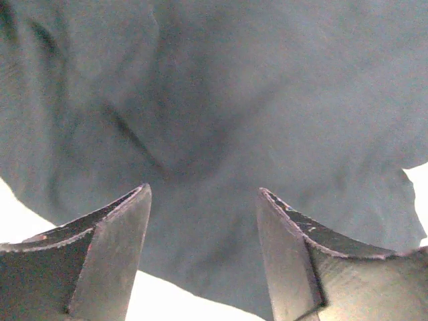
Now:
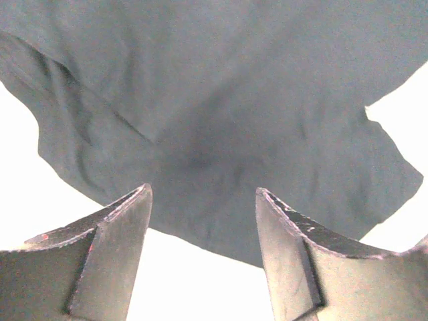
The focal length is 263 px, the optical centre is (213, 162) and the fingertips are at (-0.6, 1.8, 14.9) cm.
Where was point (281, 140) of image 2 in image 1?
[317, 188]
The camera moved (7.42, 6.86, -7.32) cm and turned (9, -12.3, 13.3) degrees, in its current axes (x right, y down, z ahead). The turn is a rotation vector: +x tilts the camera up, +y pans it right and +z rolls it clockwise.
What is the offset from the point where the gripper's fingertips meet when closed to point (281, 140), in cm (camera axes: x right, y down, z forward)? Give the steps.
Match in image 1: (317, 188)
Lens distortion: small
Corrected for the turn = (317, 188) rotated by (-9, 12.3, -13.3) degrees = (402, 201)
Parallax in x = 402 - 281 = 121 px
Pixels from centre = 402 - 213 = 189 px
Depth = (focal length · move right - pixels from centre · move ahead) / parallax = (263 · 7.42 - 189 · (-7.32)) / 121 = (1951.46 - (-1383.48)) / 121 = 3334.94 / 121 = 27.6 cm
Right of the camera = (x - centre x) · depth / focal length = (281 - 213) · 27.6 / 263 = 7.1 cm
Down from the camera = (y - centre y) · depth / focal length = (140 - 162) · 27.6 / 263 = -2.3 cm
Offset = (right, down, depth) - fingertips = (7.1, -2.3, 27.6) - (-0.6, 1.8, 14.9) = (7.7, -4.1, 12.7) cm
Between the fingers? no
